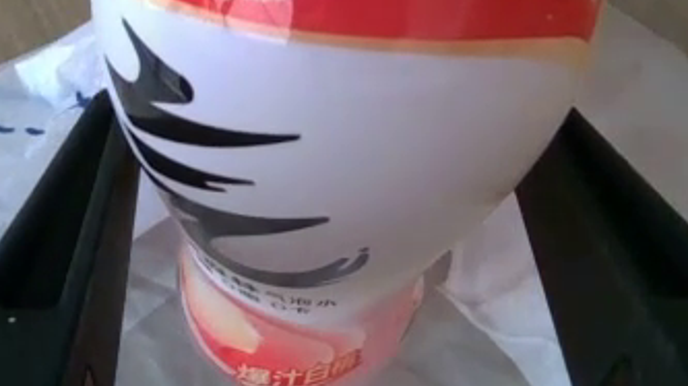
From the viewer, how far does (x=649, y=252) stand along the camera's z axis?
97 mm

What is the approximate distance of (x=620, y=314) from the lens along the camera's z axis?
0.309 ft

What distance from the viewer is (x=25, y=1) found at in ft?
0.90

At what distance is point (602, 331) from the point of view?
3.92 inches

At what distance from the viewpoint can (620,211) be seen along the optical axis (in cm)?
10.4

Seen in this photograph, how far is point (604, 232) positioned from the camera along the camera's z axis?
99mm

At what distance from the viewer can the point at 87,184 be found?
101 millimetres
